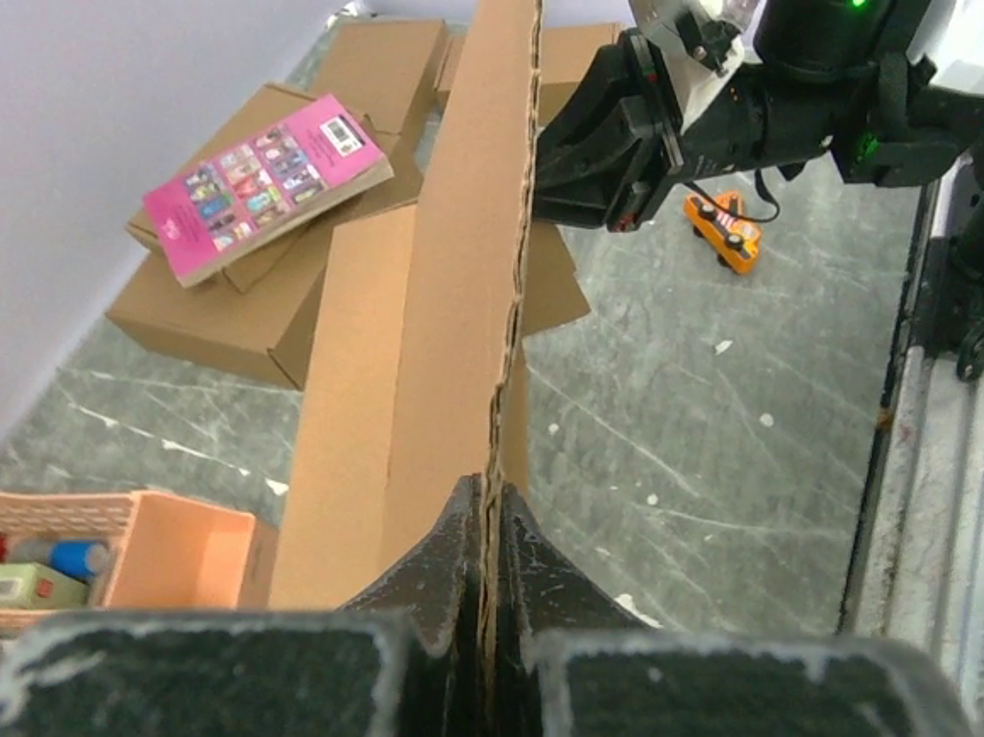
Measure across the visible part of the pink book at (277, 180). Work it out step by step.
Physical span ≈ 19.6 cm
Edges: (162, 244), (364, 132)
Apparent span = √((364 − 162)² + (244 − 132)²) = 231 px
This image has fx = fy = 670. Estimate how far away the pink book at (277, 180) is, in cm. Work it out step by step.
Distance from the camera = focal length × physical span ÷ apparent span = 670 × 19.6 ÷ 231 = 56.8 cm
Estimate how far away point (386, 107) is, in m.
0.688
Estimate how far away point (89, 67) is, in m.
0.610
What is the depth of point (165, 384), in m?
0.614
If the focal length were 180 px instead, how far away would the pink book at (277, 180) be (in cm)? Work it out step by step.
Distance from the camera = focal length × physical span ÷ apparent span = 180 × 19.6 ÷ 231 = 15.3 cm
